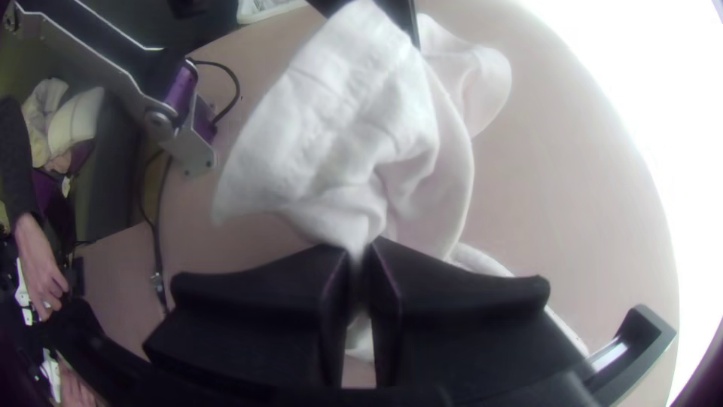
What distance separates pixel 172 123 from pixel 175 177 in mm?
109

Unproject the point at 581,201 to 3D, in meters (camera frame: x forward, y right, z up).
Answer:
(0.233, 0.270, -0.036)

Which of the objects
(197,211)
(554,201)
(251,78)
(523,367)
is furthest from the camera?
(251,78)

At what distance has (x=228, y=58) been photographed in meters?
0.384

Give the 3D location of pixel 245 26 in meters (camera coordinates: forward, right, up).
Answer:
(0.425, -0.236, 0.296)

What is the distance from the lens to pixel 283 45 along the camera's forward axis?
0.377 meters

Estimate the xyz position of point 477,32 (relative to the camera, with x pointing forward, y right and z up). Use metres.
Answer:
(0.362, 0.196, 0.240)

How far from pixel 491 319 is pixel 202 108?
1.192ft

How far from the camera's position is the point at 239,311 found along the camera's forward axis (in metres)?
0.036

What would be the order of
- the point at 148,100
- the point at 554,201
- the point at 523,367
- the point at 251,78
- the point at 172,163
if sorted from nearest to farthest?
the point at 523,367 → the point at 148,100 → the point at 554,201 → the point at 172,163 → the point at 251,78

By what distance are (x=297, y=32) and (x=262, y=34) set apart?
2.95 inches

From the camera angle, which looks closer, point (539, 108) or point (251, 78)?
point (539, 108)

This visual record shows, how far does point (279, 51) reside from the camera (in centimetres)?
37.2

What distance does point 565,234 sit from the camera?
8.68 inches

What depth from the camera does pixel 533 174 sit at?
10.00 inches

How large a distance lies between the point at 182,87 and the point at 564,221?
45.2 centimetres

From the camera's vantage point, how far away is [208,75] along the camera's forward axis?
0.372 metres

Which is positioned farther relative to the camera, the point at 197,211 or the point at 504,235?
the point at 197,211

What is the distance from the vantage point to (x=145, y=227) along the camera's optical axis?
26.3 centimetres

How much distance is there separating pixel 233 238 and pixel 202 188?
0.084m

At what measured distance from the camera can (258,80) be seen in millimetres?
348

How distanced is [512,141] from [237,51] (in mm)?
458
